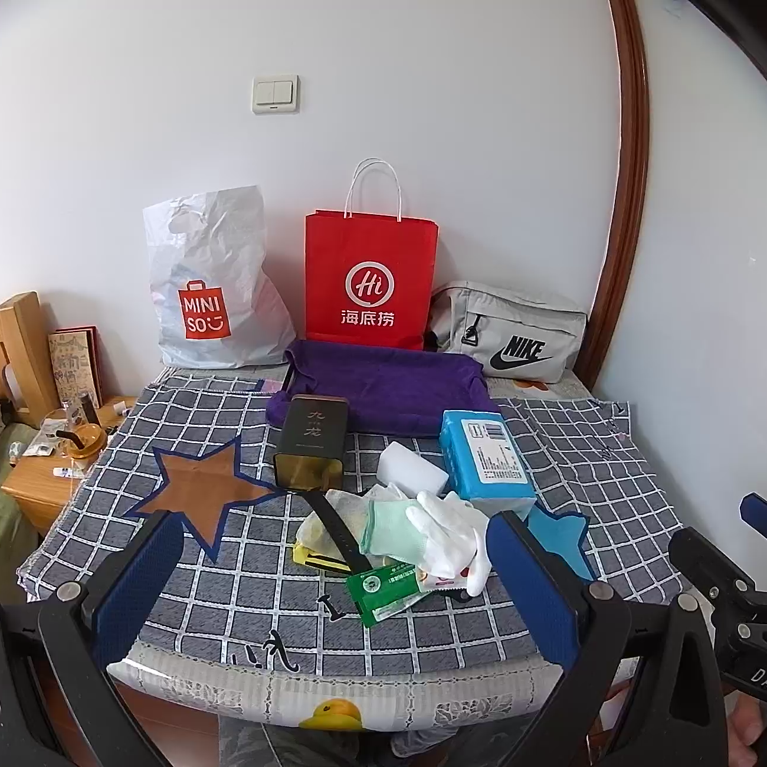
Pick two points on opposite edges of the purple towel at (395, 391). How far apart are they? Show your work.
Physical size ≈ 33.9 cm
Edges: (287, 383), (488, 398)
Apparent size = √((488 − 287)² + (398 − 383)²) = 202 px
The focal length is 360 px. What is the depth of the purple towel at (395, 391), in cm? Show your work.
Depth = focal length × physical size ÷ apparent size = 360 × 33.9 ÷ 202 = 60.4 cm
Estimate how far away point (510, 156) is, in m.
0.554
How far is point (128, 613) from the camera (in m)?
0.068
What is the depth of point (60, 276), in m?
0.676
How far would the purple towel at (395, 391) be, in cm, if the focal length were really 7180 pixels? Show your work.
Depth = focal length × physical size ÷ apparent size = 7180 × 33.9 ÷ 202 = 1205.0 cm
